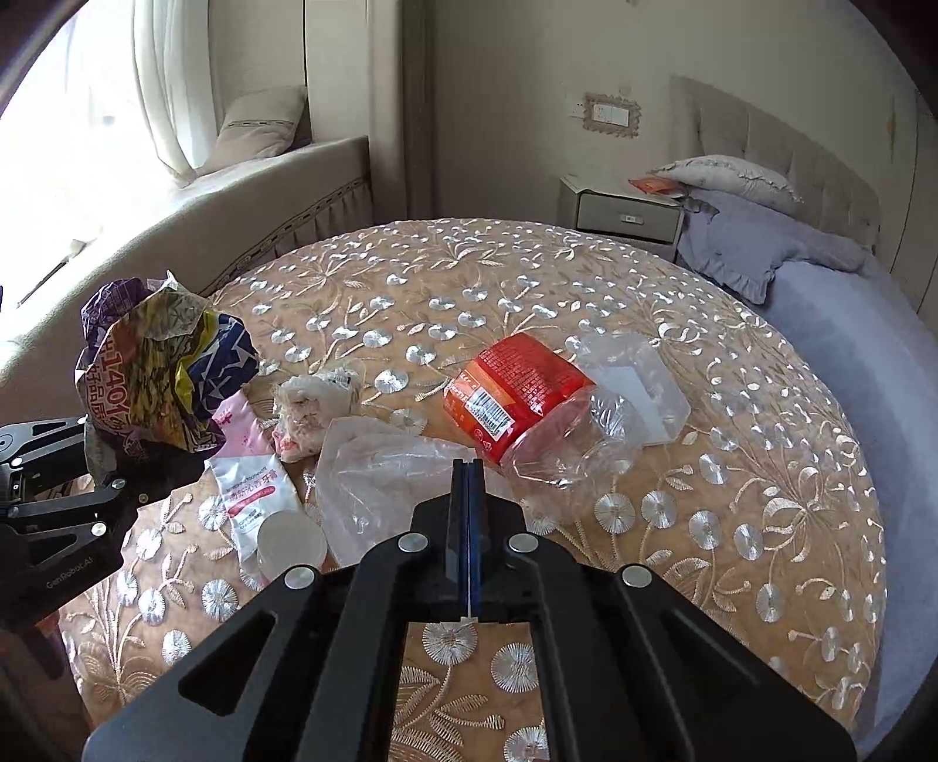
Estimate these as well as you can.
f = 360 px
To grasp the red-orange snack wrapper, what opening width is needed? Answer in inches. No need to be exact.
3
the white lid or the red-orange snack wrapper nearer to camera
white lid
